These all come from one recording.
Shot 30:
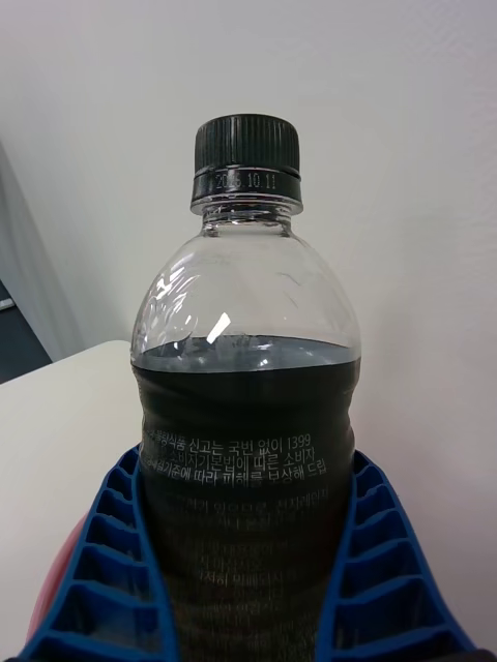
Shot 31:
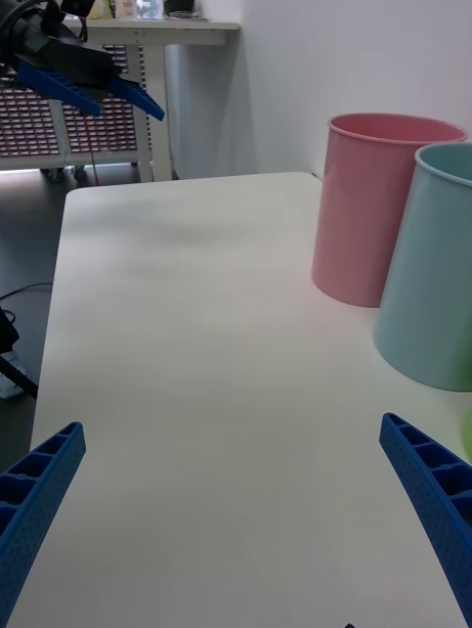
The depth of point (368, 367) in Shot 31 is 0.466m.
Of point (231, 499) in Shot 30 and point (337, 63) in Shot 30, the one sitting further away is point (337, 63) in Shot 30.
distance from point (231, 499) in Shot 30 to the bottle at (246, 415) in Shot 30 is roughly 0.022m
